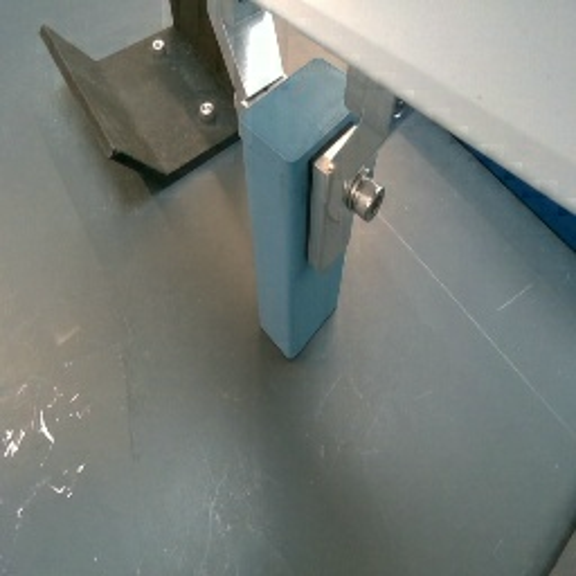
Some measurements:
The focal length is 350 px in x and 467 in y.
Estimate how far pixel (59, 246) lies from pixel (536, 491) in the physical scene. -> 279 mm.
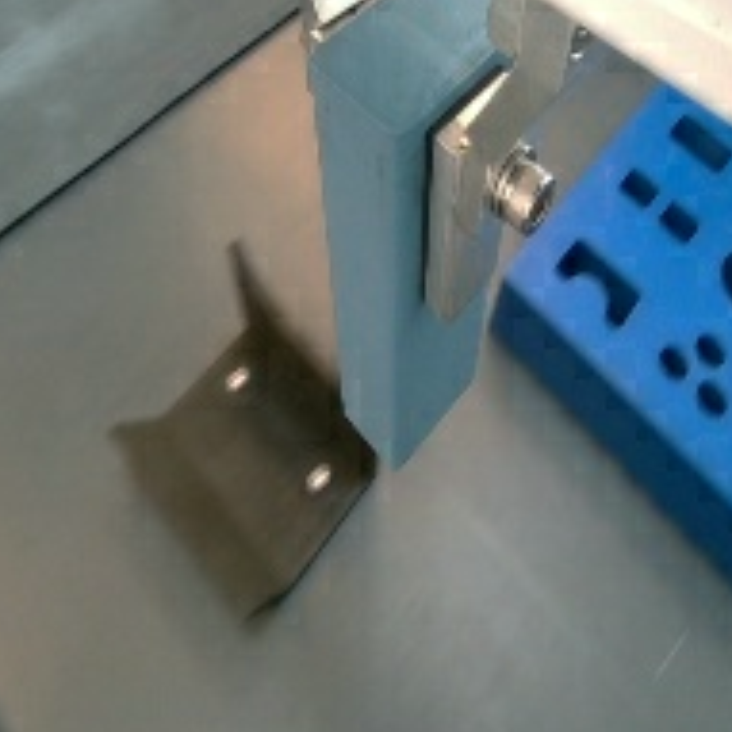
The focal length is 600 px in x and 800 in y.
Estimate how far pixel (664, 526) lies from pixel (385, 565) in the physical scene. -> 180 mm.
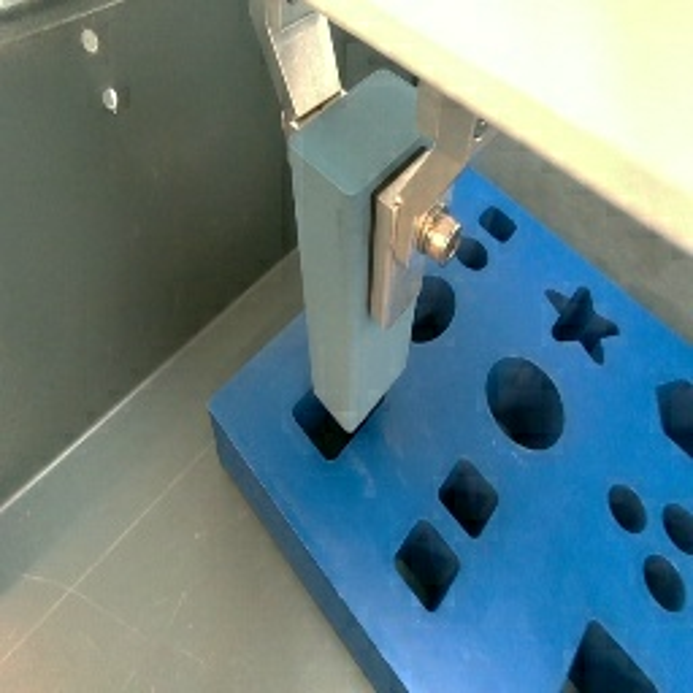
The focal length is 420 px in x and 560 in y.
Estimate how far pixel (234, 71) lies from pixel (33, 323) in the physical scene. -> 146 mm.
